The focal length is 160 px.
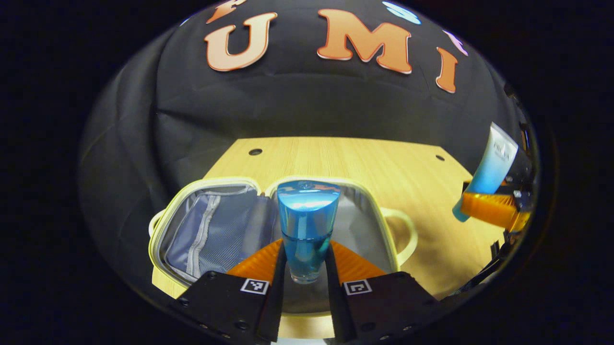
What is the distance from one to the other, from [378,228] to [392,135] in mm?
584

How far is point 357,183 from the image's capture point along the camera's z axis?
337 mm

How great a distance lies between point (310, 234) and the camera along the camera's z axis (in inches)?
3.69

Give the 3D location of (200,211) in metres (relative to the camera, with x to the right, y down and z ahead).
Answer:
(-0.247, 0.095, 0.286)

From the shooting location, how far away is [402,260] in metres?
0.231

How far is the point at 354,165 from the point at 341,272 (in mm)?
491

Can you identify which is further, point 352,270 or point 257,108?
point 257,108

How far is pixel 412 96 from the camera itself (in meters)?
0.464

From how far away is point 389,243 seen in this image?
0.210 m

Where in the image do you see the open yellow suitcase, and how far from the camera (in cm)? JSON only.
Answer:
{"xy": [192, 239], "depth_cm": 22.1}

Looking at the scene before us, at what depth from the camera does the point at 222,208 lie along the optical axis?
0.982 feet

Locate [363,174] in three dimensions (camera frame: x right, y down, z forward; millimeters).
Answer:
(195, -3, 496)

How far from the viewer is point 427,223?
30.4 centimetres

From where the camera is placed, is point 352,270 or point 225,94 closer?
point 352,270

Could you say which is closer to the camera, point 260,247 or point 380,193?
point 260,247

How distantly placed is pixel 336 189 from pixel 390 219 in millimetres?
318

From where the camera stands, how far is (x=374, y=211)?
10.84 inches

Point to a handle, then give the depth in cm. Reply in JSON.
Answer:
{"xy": [403, 229], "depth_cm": 30.0}

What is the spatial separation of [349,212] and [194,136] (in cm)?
78.8
